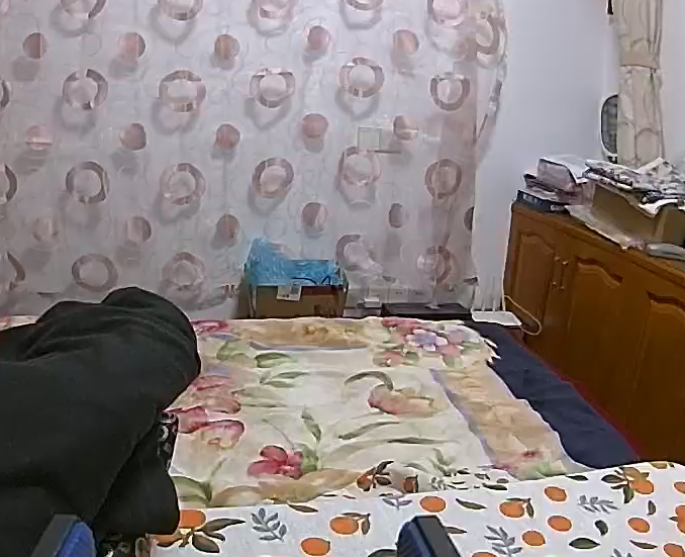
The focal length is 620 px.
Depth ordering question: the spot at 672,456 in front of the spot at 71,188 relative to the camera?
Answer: yep
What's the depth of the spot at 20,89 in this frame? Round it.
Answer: 6 ft
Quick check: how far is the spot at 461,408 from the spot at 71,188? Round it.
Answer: 5 ft
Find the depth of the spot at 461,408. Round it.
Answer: 4 ft
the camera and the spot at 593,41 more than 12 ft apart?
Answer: nope
